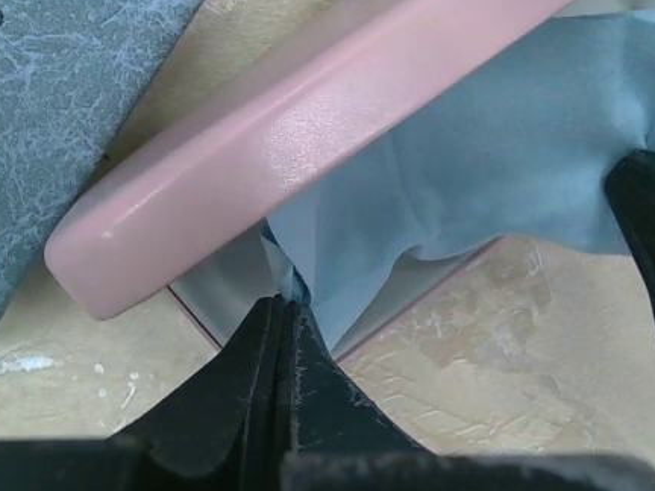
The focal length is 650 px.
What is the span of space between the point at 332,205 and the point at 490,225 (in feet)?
0.136

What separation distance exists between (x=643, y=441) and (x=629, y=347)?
0.151 feet

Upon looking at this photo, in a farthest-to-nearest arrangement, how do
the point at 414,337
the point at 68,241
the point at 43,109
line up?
1. the point at 414,337
2. the point at 43,109
3. the point at 68,241

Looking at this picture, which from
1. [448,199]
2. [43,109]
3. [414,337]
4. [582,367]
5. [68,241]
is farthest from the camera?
[582,367]

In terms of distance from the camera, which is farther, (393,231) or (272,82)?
(393,231)

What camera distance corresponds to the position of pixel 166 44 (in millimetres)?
130

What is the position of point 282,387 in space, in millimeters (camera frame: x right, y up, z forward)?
(-7, -21, 96)

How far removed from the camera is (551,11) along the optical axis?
97 millimetres

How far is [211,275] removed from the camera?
0.608 feet

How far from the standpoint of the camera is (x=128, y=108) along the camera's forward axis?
0.132m

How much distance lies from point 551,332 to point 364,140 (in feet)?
0.522

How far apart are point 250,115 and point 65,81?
0.183 feet

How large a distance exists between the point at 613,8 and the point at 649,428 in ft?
0.535

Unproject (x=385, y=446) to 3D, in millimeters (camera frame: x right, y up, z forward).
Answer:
(7, -23, 76)

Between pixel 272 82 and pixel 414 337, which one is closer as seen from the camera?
pixel 272 82

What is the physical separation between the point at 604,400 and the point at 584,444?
1.9 centimetres

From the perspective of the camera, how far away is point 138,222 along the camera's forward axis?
90 millimetres

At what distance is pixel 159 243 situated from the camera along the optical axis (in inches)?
3.58

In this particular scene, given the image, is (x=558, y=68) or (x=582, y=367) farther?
(x=582, y=367)

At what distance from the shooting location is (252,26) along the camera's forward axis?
6.55 inches

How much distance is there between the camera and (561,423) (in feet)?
0.803

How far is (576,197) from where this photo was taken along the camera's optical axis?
15.3cm

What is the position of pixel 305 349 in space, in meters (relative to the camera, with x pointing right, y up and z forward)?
(-0.004, -0.018, 0.113)
